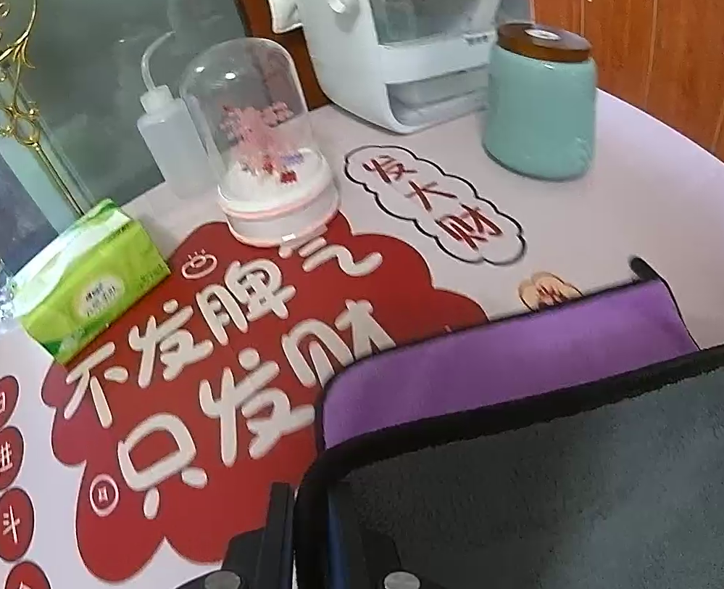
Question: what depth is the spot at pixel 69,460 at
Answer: Somewhere near 10.6in.

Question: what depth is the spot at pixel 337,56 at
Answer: Somewhere near 17.5in.

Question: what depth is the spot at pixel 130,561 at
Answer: Somewhere near 8.5in.

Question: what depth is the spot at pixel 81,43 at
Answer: Somewhere near 15.3in.

